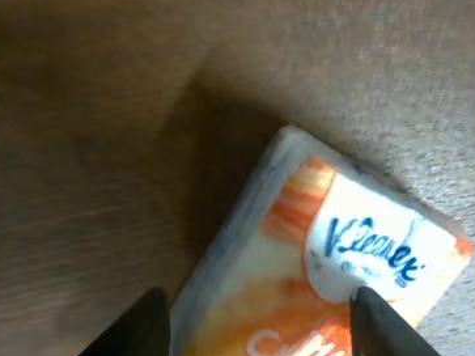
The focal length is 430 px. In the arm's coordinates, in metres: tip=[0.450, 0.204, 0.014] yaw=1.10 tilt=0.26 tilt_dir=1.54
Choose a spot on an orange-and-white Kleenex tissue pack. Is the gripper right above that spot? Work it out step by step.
Orange-and-white Kleenex tissue pack: at (326, 234)
Spot straight below the gripper: (253, 311)
Offset right in the image ≈ 0.014 m
Offset up in the image ≈ 0.019 m
Image right, in the arm's axes = (cos(yaw), sin(yaw)) = (cos(1.10), sin(1.10)) = (0.454, 0.891)
Image up, in the arm's axes = (-sin(yaw), cos(yaw)) = (-0.891, 0.454)
Move = offset right × image right + offset up × image up = 0.014 × (0.454, 0.891) + 0.019 × (-0.891, 0.454) = (-0.011, 0.021) m
Goal = tip + move = (0.450, 0.204) + (-0.011, 0.021) = (0.439, 0.225) m
Distance to move = √((-0.011)² + 0.021²) = 0.024 m
Lined up (within 0.02 m)? 0.024 ≥ 0.02, so no
